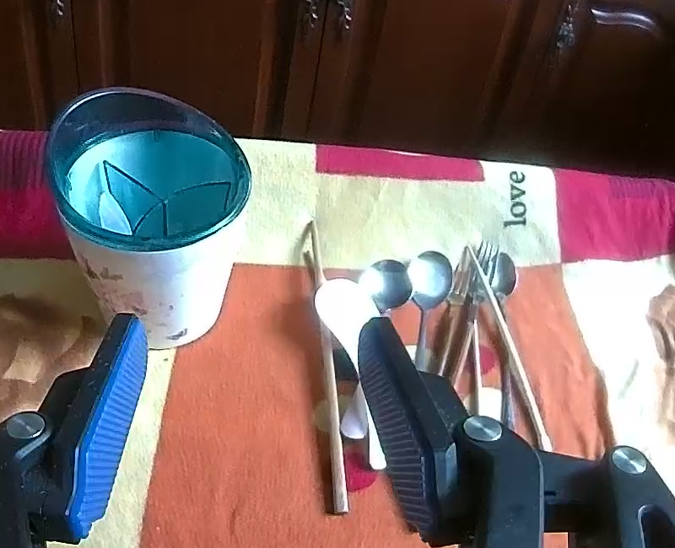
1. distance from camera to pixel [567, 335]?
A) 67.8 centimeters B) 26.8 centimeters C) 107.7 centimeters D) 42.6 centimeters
D)
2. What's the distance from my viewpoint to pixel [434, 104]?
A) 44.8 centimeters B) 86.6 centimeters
B)
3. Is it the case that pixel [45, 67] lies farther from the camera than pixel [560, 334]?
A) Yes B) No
A)
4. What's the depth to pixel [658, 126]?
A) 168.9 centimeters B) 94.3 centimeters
B)
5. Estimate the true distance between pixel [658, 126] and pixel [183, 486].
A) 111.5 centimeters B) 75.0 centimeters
A)
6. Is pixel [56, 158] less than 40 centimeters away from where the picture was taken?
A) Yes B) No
A)
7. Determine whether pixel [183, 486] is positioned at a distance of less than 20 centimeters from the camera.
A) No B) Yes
A)
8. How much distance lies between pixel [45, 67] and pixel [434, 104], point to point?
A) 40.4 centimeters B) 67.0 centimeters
B)
